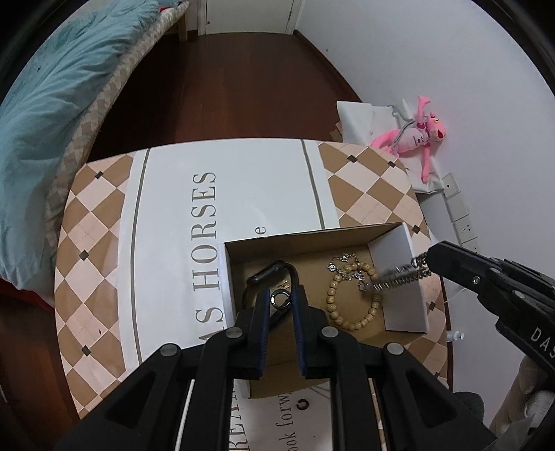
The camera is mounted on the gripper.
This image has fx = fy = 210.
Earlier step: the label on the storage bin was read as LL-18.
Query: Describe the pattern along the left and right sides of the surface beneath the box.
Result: It has a checkered pattern of brown and cream diamonds.
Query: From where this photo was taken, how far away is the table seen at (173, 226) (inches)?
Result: 8.8 in
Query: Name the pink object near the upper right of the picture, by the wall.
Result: A pink stuffed toy
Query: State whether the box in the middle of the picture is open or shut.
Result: The box is open, with its contents visible from above.
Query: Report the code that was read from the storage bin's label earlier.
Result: The storage bin's label was read as LL-18.
